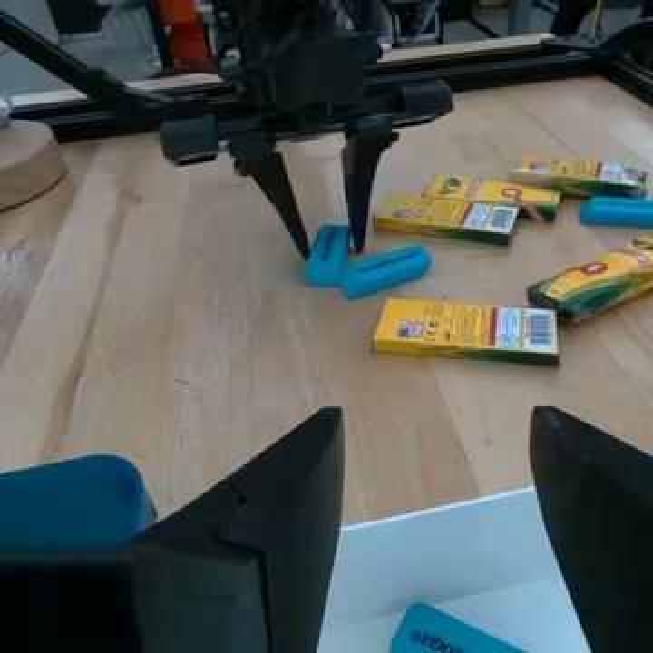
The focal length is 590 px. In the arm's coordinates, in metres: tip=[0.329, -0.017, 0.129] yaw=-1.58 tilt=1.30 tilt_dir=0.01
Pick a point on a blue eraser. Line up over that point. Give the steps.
Blue eraser: pixel (383, 271)
Going straight down, the gripper lands: below the picture
Gap right in the picture ≈ -0.016 m
Gap up in the picture ≈ 0.234 m
Picture right, in the arm's axes = (cos(yaw), sin(yaw)) = (cos(-1.58), sin(-1.58)) = (-0.009, -1.000)
Picture up, in the arm's axes = (-sin(yaw), cos(yaw)) = (1.000, -0.009)
Move = gap right × picture right + gap up × picture up = -0.016 × (-0.009, -1.000) + 0.234 × (1.000, -0.009) = (0.234, 0.014) m
Target = tip + move = (0.329, -0.017) + (0.234, 0.014) = (0.563, -0.003) m
Distance to move = √(0.234² + 0.014²) = 0.234 m
Already lined up (within 0.02 m)? 0.234 ≥ 0.02, so no
